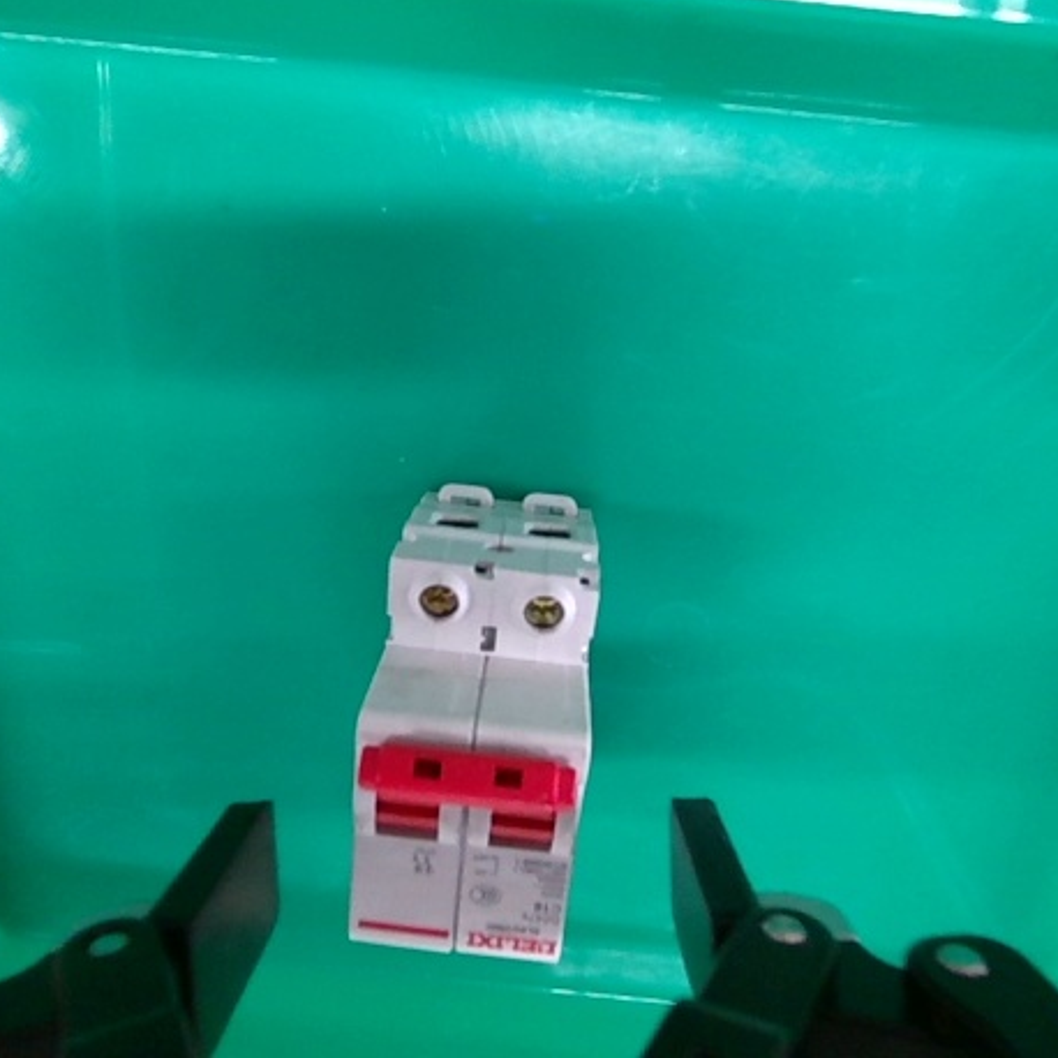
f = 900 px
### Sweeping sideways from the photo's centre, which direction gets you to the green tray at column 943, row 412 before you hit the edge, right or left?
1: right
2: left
1: right

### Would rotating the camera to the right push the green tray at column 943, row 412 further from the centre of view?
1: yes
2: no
2: no

